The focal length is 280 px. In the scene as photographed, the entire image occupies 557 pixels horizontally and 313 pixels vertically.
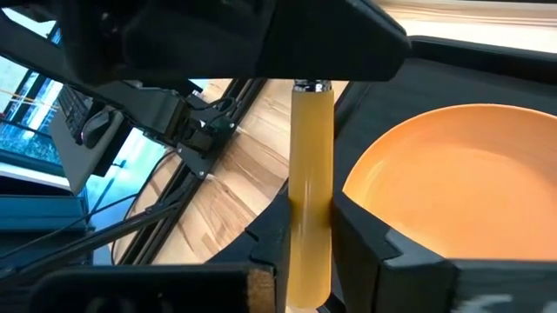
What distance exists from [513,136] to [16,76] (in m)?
3.069

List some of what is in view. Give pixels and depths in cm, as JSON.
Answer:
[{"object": "spoon", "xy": [311, 200], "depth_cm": 9.7}]

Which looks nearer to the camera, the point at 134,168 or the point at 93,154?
the point at 93,154

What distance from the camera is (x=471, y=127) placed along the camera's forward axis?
11.70 inches

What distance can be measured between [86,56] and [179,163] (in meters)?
0.548

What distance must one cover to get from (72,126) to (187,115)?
22.80 inches

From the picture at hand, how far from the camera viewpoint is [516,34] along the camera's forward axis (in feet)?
1.055

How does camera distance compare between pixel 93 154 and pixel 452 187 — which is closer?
pixel 452 187

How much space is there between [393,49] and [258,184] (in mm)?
403

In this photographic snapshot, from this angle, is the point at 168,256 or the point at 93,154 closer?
the point at 168,256

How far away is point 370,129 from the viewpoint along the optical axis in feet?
1.263

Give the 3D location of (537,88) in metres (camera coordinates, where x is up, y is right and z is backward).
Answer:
(0.071, 0.264, -0.290)

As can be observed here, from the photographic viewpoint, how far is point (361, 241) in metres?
0.070

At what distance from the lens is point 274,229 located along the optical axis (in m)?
0.074

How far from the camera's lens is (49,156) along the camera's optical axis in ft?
9.227

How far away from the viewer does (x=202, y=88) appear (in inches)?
26.80

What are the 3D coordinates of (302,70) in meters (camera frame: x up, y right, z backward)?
(0.026, 0.006, -0.085)

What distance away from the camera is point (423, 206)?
0.311 metres
